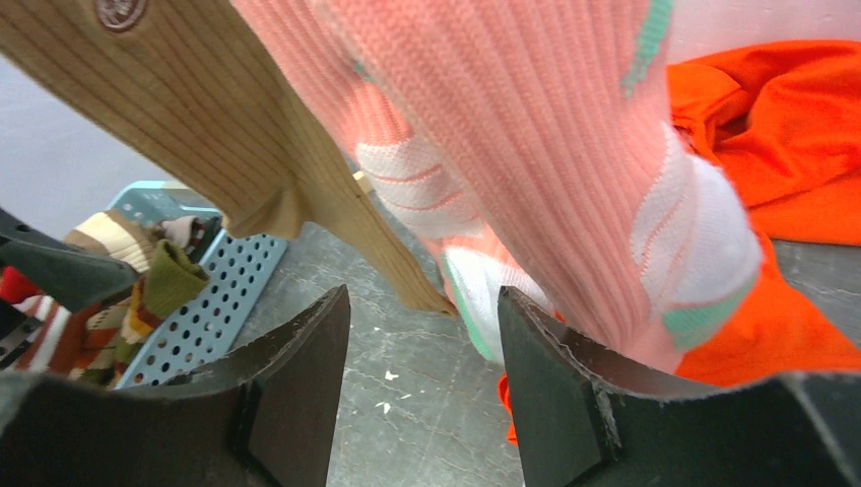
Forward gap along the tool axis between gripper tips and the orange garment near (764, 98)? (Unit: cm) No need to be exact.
21 centimeters
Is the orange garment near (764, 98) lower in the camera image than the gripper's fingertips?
no
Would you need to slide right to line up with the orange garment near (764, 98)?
yes
